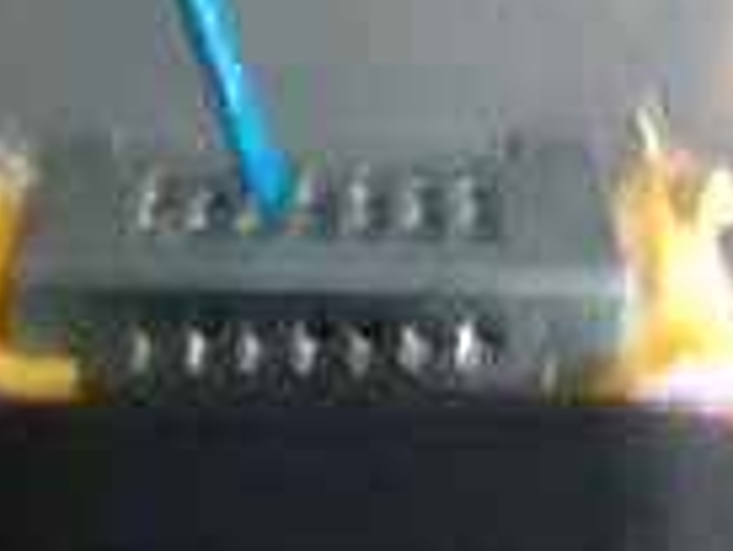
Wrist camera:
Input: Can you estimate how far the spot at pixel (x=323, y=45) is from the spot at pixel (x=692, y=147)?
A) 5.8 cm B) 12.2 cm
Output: A
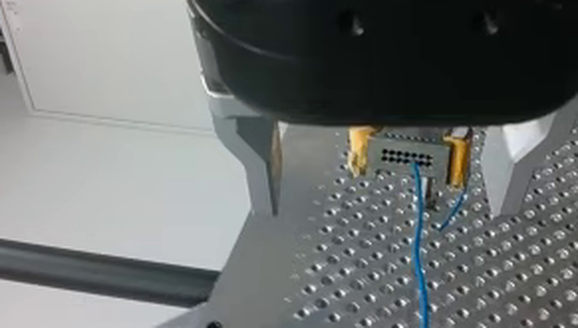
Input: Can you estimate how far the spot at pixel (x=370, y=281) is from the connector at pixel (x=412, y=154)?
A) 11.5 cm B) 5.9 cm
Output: A
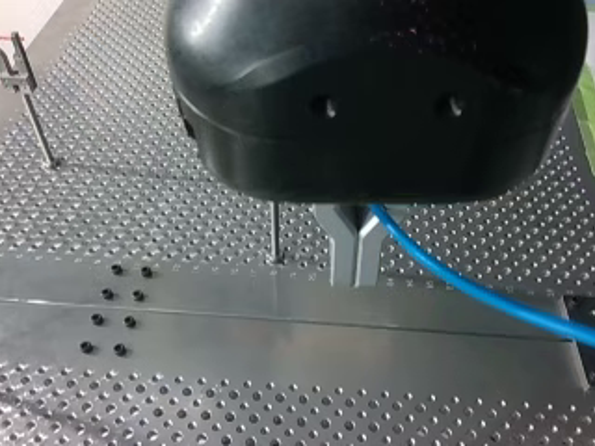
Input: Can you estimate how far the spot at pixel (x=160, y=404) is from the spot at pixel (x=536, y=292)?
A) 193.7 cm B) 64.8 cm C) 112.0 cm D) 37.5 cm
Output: D
